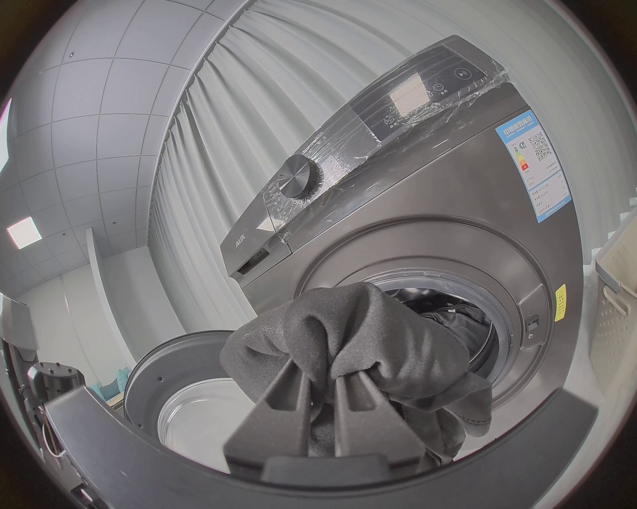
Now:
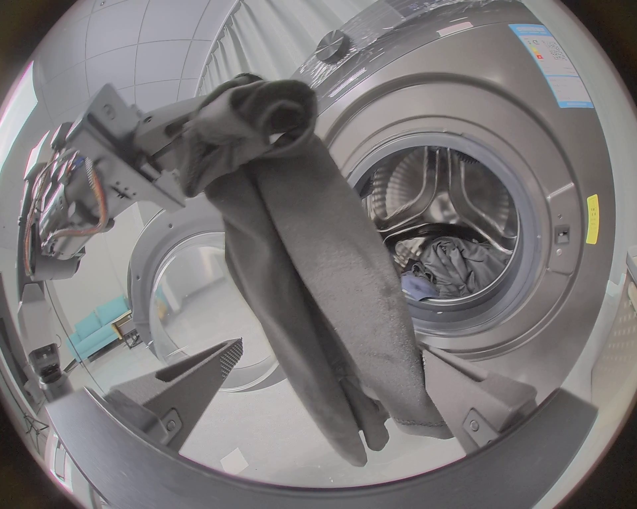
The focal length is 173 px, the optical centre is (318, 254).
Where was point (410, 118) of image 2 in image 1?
[388, 260]
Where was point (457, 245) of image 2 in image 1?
[437, 318]
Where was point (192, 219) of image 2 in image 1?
[181, 371]
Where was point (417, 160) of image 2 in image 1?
hidden
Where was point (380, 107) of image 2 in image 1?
[355, 249]
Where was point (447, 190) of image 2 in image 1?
hidden
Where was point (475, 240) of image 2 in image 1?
[452, 303]
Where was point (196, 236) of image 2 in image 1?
[190, 387]
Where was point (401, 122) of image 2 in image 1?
[379, 264]
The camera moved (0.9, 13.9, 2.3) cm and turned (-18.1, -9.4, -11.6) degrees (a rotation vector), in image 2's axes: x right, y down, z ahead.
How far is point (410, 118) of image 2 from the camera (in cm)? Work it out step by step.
Same point in image 1: (388, 260)
Lens distortion: too large to triangulate
Estimated depth ~ 16.9 cm
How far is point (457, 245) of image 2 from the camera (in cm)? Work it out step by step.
Same point in image 1: (437, 318)
Lens distortion: too large to triangulate
Estimated depth ~ 35.6 cm
